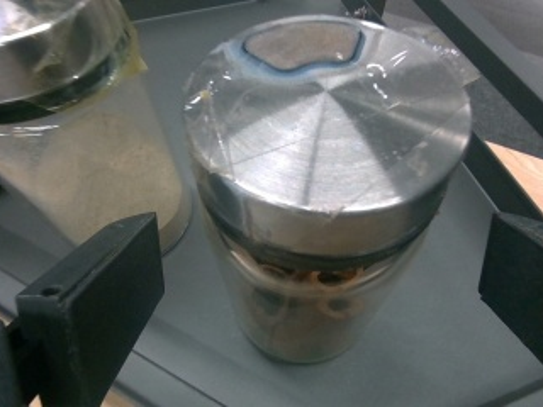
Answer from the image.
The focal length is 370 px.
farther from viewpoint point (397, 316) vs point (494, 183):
point (494, 183)
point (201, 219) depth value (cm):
16.9
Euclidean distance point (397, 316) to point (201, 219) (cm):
9.4
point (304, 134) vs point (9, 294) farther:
point (9, 294)
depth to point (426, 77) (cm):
6.9
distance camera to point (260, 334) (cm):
11.9
